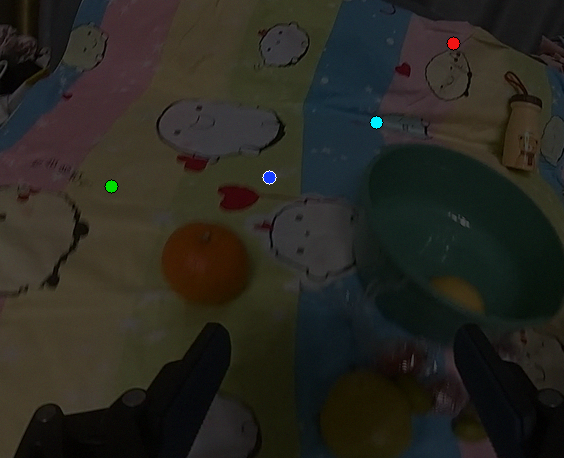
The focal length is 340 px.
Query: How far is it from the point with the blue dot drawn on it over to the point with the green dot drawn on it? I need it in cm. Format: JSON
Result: {"answer_cm": 16.9}
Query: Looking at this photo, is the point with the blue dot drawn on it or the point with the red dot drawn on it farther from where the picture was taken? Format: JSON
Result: {"answer": "point with the red dot drawn on it"}
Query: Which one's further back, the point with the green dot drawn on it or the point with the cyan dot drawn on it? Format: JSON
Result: {"answer": "point with the cyan dot drawn on it"}
